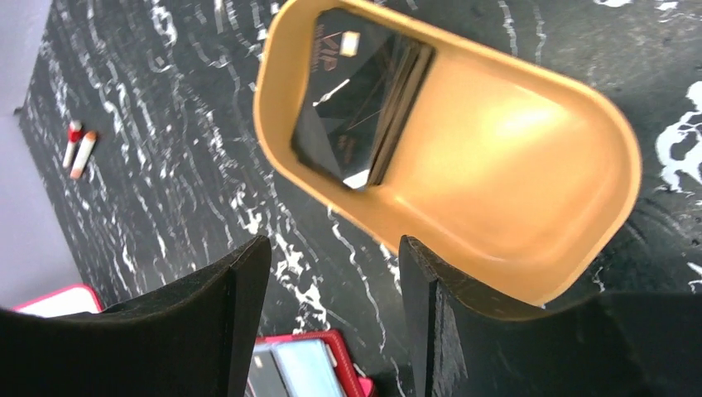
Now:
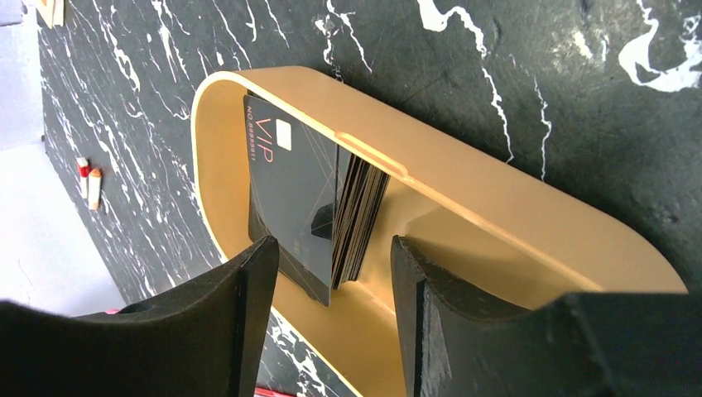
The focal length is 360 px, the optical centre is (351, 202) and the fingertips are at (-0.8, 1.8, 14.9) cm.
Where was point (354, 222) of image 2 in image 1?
[392, 122]
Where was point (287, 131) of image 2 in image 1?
[354, 40]
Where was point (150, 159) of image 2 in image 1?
[168, 112]
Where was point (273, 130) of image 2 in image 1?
[340, 41]
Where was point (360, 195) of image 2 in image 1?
[401, 98]
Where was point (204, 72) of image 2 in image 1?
[255, 21]
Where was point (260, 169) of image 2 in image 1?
[318, 78]
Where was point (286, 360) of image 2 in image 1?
[288, 295]
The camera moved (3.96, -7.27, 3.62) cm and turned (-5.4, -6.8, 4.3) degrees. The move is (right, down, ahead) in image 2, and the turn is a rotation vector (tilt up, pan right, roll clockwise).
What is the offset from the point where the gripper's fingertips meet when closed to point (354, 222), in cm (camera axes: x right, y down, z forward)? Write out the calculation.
Same point in image 1: (392, 122)
Lens distortion: small
Without the rotation = (392, 122) rotated by (5.4, 6.8, -4.3) degrees = (430, 79)
Parallax in y = 79 − 222 = -143 px
Pixels from centre = 79 − 202 = -123 px
Depth = (focal length × move down − pixels from centre × move ahead) / parallax = (360 × (-7.27) − (-123) × 3.62) / (-143) = (-2617.2 − (-445.26)) / (-143) = -2171.94 / (-143) = 15.2 cm
Right of the camera = (x − centre x) × depth / focal length = (354 − 351) × 15.2 / 360 = 0.1 cm
Down from the camera = (y − centre y) × depth / focal length = (222 − 202) × 15.2 / 360 = 0.8 cm
Offset = (right, down, depth) − fingertips = (0.1, 0.8, 15.2) − (-0.8, 1.8, 14.9) = (0.9, -1.0, 0.3) cm
Would closing now pinch that exact spot? maybe
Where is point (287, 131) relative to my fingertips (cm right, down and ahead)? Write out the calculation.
Same point in image 1: (354, 40)
Lens distortion: small
Without the rotation = (354, 40) rotated by (5.4, 6.8, -4.3) degrees = (384, -5)
Parallax in y = -5 − 131 = -136 px
Pixels from centre = -5 − 202 = -207 px
Depth = (focal length × move down − pixels from centre × move ahead) / parallax = (360 × (-7.27) − (-207) × 3.62) / (-136) = (-2617.2 − (-749.34)) / (-136) = -1867.86 / (-136) = 13.7 cm
Right of the camera = (x − centre x) × depth / focal length = (287 − 351) × 13.7 / 360 = -2.4 cm
Down from the camera = (y − centre y) × depth / focal length = (131 − 202) × 13.7 / 360 = -2.7 cm
Offset = (right, down, depth) − fingertips = (-2.4, -2.7, 13.7) − (-0.8, 1.8, 14.9) = (-1.6, -4.5, -1.2) cm
Would closing now pinch that exact spot? no
